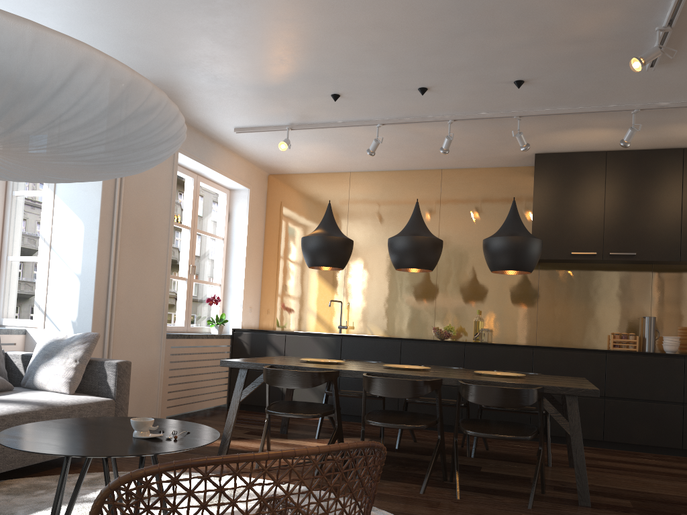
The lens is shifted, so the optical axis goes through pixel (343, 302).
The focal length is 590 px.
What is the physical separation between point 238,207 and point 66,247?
98.9 inches

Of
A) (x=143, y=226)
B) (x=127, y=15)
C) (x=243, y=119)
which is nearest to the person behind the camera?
(x=127, y=15)

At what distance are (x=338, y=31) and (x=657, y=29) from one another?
72.7 inches

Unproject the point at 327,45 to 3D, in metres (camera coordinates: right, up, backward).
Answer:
(-0.11, 1.68, -3.87)

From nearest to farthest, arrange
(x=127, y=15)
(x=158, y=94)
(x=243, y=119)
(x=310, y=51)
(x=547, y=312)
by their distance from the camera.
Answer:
(x=158, y=94) < (x=127, y=15) < (x=310, y=51) < (x=243, y=119) < (x=547, y=312)

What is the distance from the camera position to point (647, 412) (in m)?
5.22

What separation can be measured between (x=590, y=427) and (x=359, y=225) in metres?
3.25

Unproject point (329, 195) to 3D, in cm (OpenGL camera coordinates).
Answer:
(-16, 126, -702)

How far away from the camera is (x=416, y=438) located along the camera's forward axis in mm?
5314

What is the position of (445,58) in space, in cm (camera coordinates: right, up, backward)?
(68, 163, -397)

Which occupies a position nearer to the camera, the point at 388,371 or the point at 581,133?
the point at 388,371

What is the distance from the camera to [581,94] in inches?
174

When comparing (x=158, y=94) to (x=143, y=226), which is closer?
(x=158, y=94)

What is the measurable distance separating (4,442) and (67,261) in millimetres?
2762

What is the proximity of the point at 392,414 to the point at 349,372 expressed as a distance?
40 cm

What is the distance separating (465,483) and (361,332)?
10.4ft

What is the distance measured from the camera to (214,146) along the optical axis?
19.9 ft

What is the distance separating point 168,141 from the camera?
80.2 inches

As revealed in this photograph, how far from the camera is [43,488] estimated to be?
10.4 feet

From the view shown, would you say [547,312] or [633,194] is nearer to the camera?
[633,194]

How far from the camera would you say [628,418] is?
5.26m

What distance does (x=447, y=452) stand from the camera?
4759 millimetres

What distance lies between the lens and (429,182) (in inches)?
262
